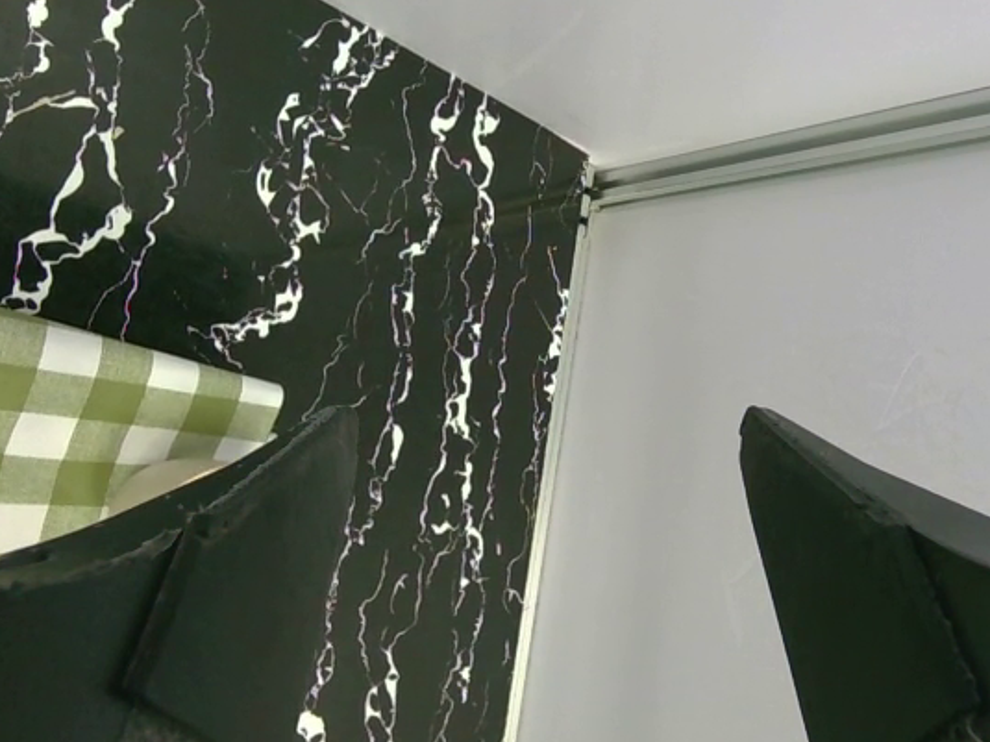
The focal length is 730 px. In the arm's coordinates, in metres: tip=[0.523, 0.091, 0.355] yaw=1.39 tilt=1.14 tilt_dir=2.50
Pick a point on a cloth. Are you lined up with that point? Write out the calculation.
Cloth: at (61, 409)
Spot straight below the gripper: (124, 398)
Offset right in the picture ≈ -0.028 m
Offset up in the picture ≈ -0.005 m
Picture right, in the arm's axes = (cos(yaw), sin(yaw)) = (cos(1.39), sin(1.39)) = (0.180, 0.984)
Picture up, in the arm's axes = (-sin(yaw), cos(yaw)) = (-0.984, 0.180)
Move = offset right × picture right + offset up × picture up = -0.028 × (0.180, 0.984) + (-0.005) × (-0.984, 0.180) = (0.000, -0.028) m
Target = tip + move = (0.523, 0.091) + (0.000, -0.028) = (0.523, 0.063) m
Distance to move = √(0.000² + (-0.028)²) = 0.028 m
Lined up (within 0.02 m)? 0.028 ≥ 0.02, so no
